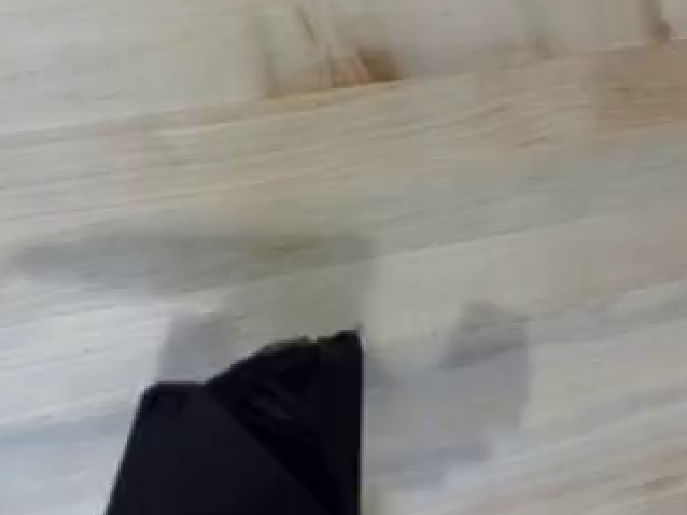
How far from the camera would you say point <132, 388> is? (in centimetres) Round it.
39 cm
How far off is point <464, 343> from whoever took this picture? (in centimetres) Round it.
43 cm
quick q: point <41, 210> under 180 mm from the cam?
No
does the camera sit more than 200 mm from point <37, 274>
Yes
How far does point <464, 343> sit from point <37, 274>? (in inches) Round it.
9 in
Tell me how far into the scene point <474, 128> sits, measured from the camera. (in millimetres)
432 mm
